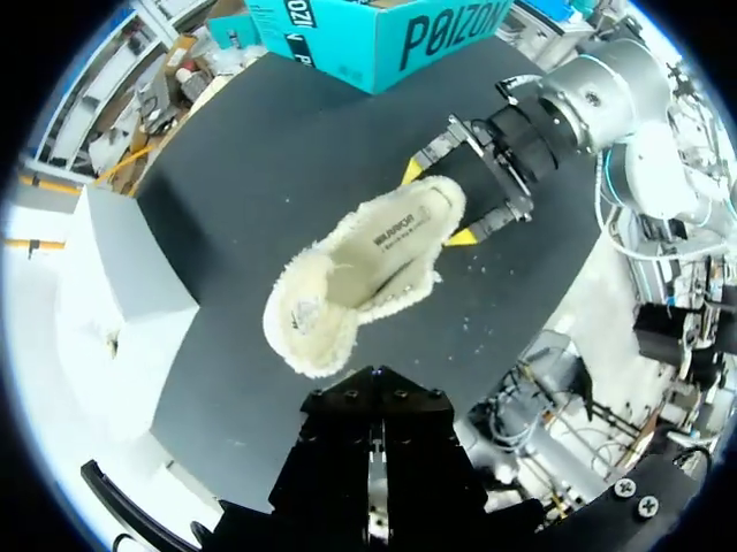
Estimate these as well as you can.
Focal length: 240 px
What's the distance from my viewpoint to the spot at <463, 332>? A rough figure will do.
roughly 29 centimetres
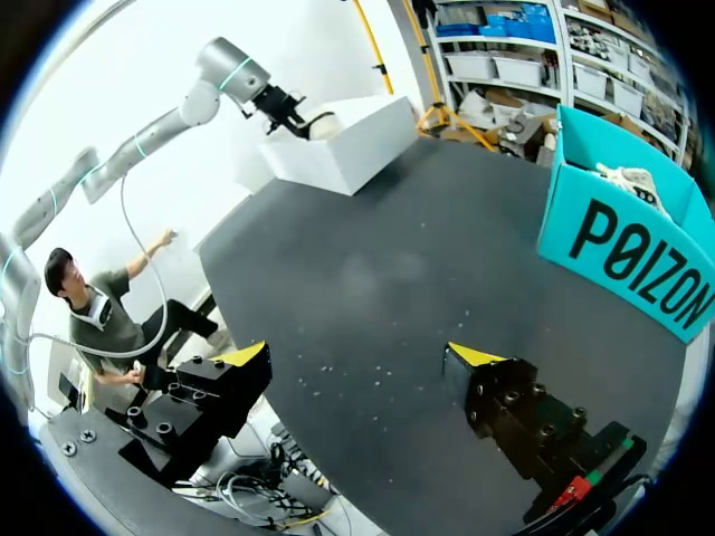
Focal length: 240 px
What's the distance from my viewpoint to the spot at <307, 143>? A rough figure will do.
roughly 45 centimetres
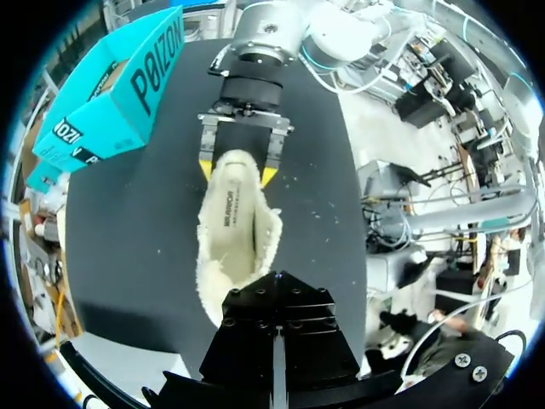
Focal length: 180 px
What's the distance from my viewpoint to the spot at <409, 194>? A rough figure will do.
roughly 99 centimetres
